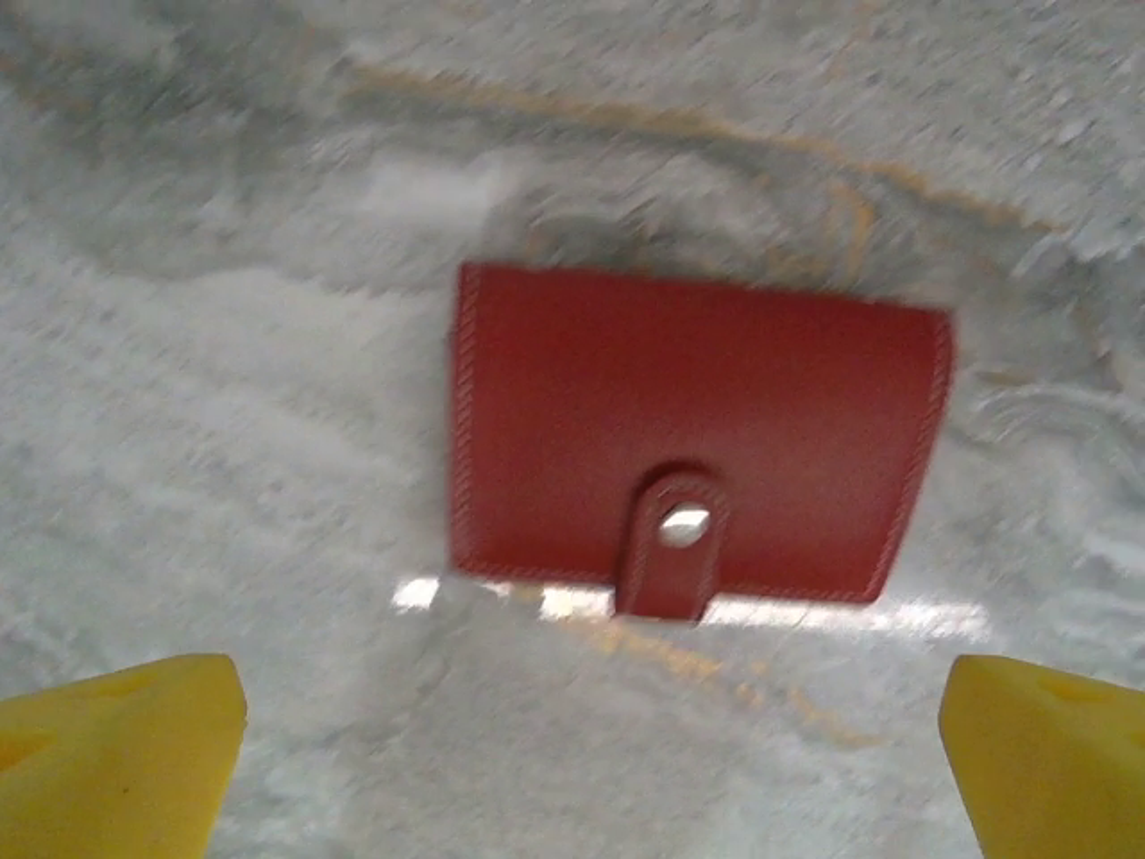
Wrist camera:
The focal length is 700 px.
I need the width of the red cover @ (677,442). about 10.4 cm
